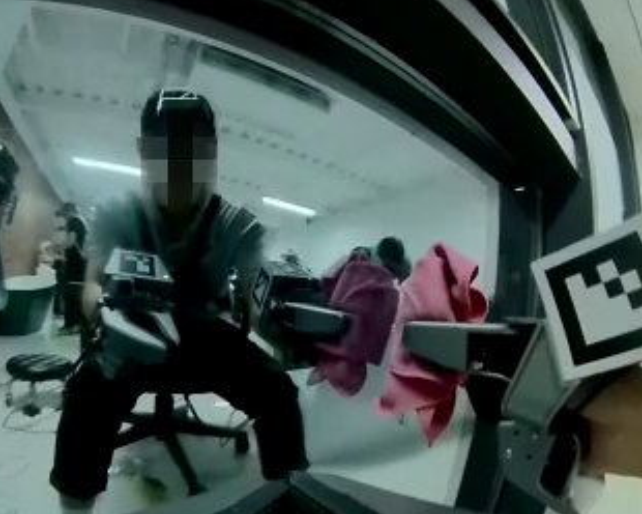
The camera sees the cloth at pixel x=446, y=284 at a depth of 25.0 cm.
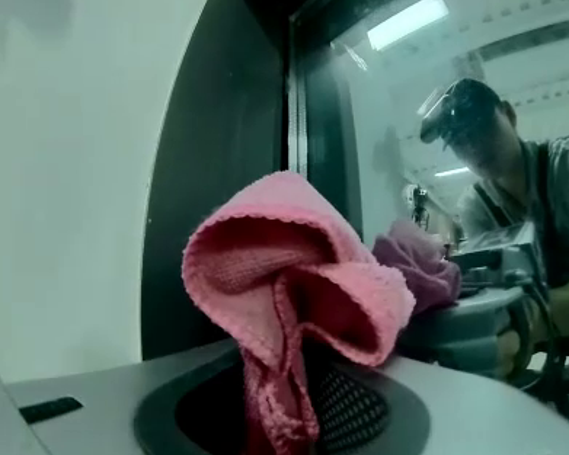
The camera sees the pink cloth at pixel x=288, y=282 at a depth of 8.8 cm.
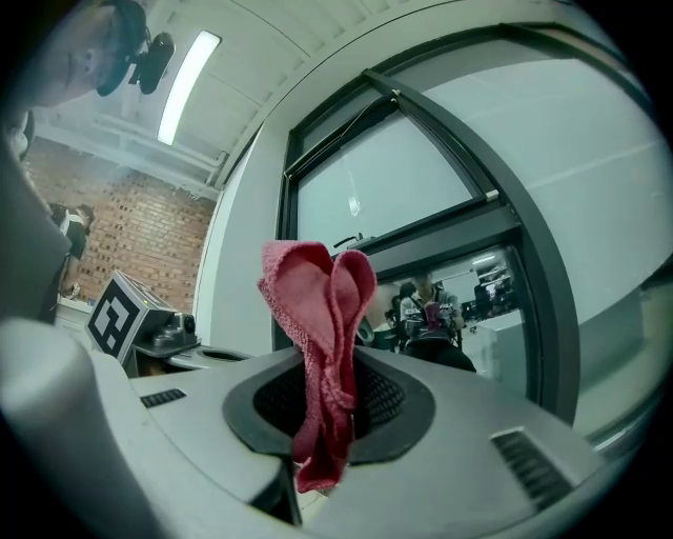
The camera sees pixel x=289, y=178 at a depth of 96.2 cm.
